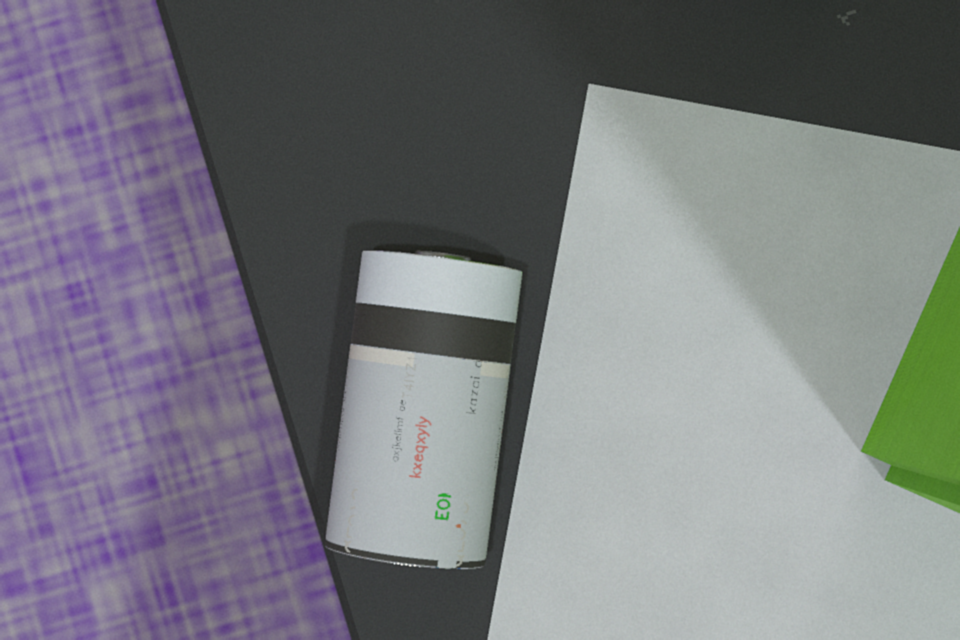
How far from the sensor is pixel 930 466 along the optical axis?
35.8 centimetres

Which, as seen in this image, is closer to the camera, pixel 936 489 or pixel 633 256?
pixel 936 489

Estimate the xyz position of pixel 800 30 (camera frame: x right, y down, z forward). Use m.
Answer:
(0.068, -0.062, 0.424)

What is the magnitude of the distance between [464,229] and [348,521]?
70mm

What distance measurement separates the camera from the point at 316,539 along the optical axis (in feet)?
3.675

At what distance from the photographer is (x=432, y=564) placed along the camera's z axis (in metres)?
0.390

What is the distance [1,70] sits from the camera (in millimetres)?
1123

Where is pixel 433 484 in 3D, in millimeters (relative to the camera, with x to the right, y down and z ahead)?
(-9, 32, 390)

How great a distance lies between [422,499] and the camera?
39.0 cm

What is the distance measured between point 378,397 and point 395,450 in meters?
0.011

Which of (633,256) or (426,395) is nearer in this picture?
(426,395)

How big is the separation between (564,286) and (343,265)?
0.047 m

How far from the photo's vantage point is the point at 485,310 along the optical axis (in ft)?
1.290

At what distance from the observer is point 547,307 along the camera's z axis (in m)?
0.423

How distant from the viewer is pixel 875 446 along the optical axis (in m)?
0.410

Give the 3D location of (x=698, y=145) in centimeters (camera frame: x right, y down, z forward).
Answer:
(4.7, -3.7, 42.3)

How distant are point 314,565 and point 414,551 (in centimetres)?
74.1

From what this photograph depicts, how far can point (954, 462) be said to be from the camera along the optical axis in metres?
0.342

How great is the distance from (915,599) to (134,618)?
30.03 inches

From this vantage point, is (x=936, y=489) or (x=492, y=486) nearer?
(x=936, y=489)

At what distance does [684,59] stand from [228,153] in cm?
9.9
